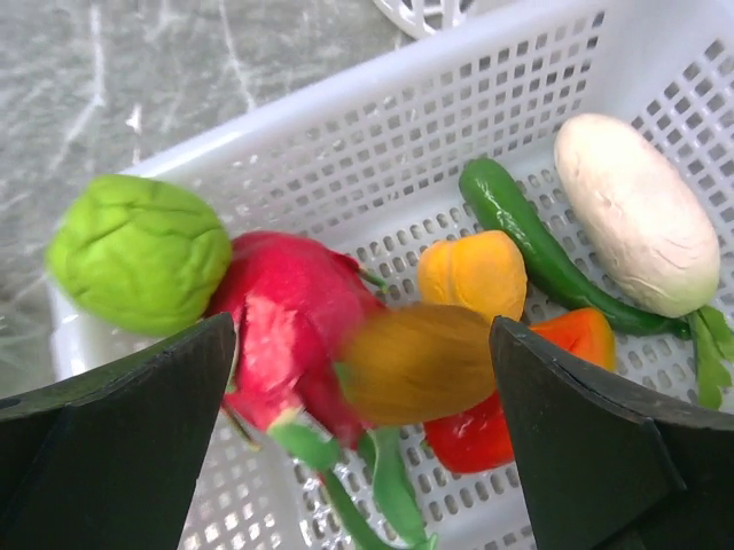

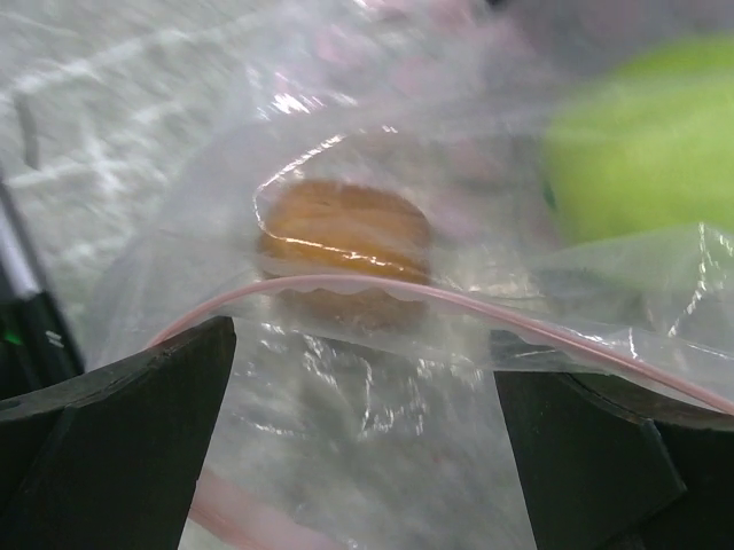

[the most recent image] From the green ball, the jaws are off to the left as seen in the photo.
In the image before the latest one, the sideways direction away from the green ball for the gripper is right.
